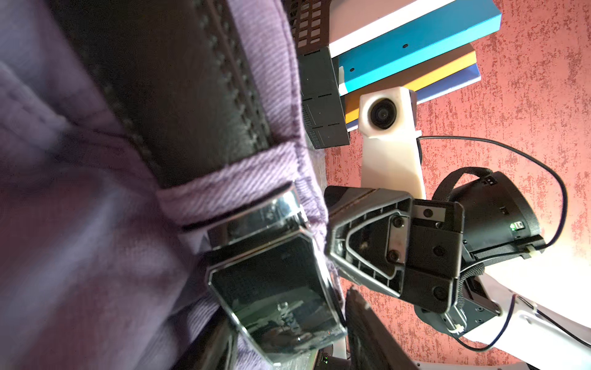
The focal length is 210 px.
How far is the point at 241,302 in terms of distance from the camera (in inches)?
2.87

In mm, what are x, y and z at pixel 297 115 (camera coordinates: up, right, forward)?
(20, 1, 65)

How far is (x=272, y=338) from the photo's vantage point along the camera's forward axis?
0.264 ft

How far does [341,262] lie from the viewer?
10.8cm

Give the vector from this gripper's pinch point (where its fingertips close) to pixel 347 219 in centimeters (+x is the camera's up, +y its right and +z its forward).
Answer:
(3.3, 2.8, 1.4)

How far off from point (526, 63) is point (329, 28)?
0.542 m

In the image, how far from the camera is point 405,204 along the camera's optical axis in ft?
0.478

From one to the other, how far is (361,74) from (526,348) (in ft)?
1.301

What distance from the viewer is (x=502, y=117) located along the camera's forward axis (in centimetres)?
52.3

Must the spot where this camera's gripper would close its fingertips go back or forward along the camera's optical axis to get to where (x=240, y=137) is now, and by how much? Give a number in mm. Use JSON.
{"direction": "back", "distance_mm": 39}

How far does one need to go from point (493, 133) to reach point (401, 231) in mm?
607

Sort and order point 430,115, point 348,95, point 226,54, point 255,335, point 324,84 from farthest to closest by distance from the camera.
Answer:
point 430,115
point 348,95
point 324,84
point 255,335
point 226,54

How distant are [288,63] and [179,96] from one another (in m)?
0.031

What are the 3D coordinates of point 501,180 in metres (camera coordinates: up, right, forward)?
(0.002, 0.191, 0.190)

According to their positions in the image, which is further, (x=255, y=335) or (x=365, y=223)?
(x=365, y=223)

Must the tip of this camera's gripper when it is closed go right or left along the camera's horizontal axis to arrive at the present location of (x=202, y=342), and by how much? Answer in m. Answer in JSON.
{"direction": "left", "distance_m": 0.029}

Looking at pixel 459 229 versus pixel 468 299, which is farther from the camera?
pixel 468 299

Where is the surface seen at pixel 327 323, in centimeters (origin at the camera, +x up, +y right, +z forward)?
(-5.3, 1.3, 8.3)

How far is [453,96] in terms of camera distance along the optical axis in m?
0.552

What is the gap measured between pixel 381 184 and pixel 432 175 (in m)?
0.511

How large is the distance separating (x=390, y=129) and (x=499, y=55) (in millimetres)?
612

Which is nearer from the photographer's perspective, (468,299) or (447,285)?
(447,285)

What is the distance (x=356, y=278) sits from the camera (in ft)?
0.413

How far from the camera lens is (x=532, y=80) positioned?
496 mm

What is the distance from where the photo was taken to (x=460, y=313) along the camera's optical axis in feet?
0.690

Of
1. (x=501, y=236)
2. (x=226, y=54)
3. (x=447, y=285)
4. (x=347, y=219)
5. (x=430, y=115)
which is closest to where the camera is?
(x=226, y=54)

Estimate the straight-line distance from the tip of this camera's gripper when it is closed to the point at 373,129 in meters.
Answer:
0.135
